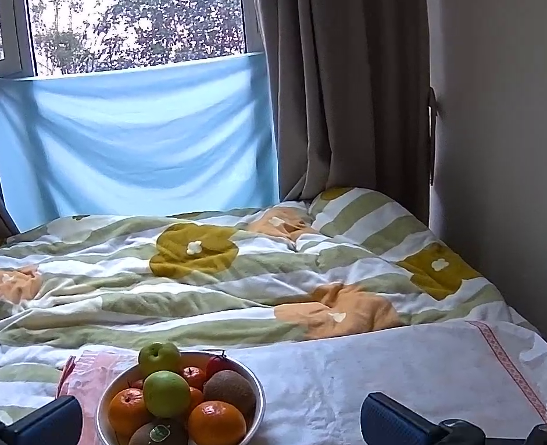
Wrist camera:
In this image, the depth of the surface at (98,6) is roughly 1.5 m.
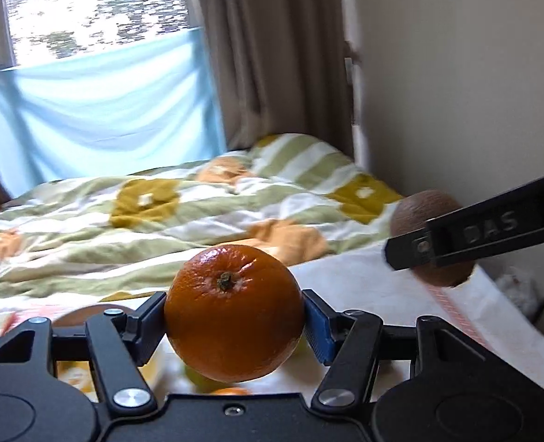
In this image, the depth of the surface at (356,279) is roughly 0.5 m.
